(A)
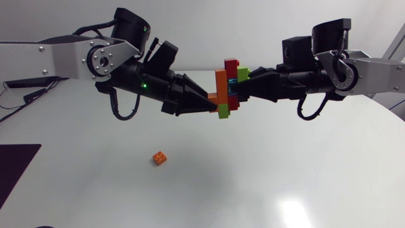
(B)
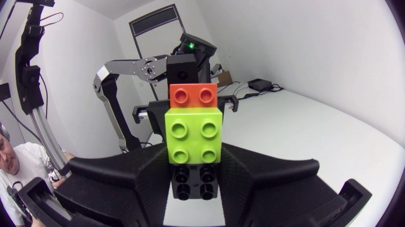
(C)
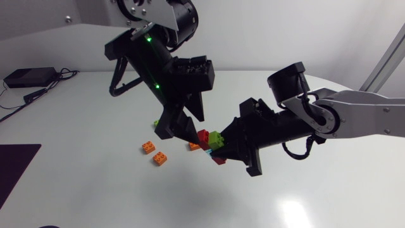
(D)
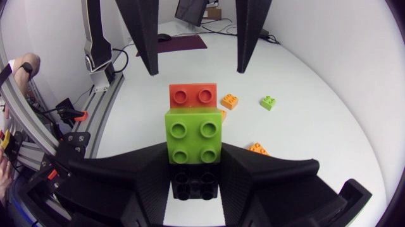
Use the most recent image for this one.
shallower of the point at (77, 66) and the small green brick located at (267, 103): small green brick located at (267, 103)
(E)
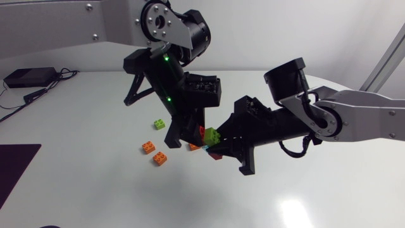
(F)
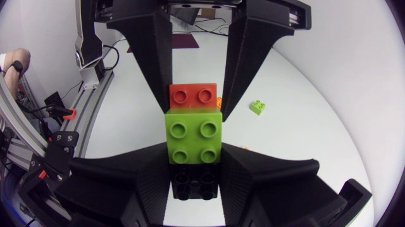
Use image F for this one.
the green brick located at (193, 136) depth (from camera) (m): 0.09
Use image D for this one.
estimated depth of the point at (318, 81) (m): 0.48
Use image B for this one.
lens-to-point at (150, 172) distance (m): 0.06
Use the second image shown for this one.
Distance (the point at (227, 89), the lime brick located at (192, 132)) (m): 1.42
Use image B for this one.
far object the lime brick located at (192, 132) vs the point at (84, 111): point at (84, 111)
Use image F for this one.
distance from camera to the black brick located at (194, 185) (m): 0.09
